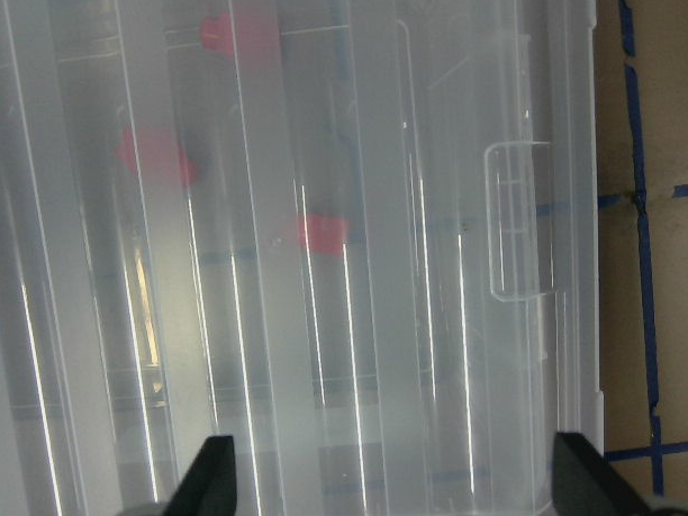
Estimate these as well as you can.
what depth is the spot at (333, 187) at Depth: 385 mm.
Give an estimate of the distance between the spot at (631, 327) and the spot at (621, 51). The distance is about 242 mm.
Looking at this photo, what's the depth of the spot at (664, 292)? Depth: 458 mm.
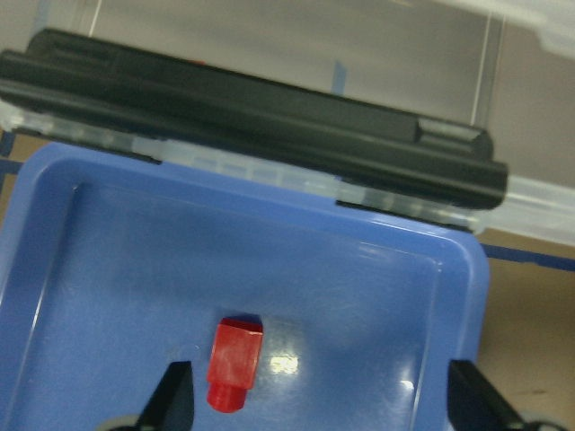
what depth is the spot at (41, 246) at Depth: 286 mm.
Give an estimate of the distance between the spot at (461, 380) and the spot at (406, 61). The distance is about 274 mm.
Looking at this photo, what's the depth of the spot at (406, 61)? Depth: 338 mm.
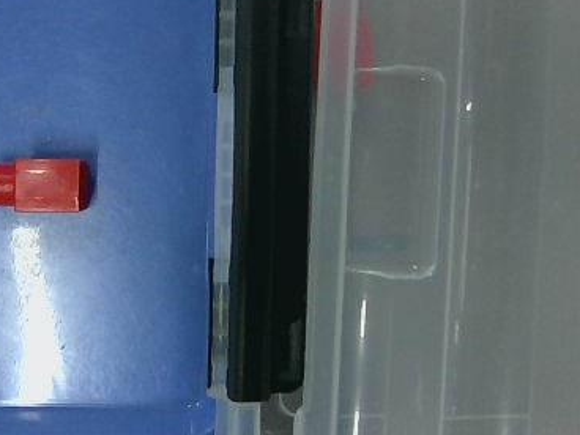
what depth is the spot at (145, 418) at Depth: 451 mm.
Give an estimate of the distance between the spot at (172, 382) and the spot at (7, 297). The distance is about 116 mm.
Looking at this photo, what's the depth of the spot at (263, 153)? Depth: 285 mm.
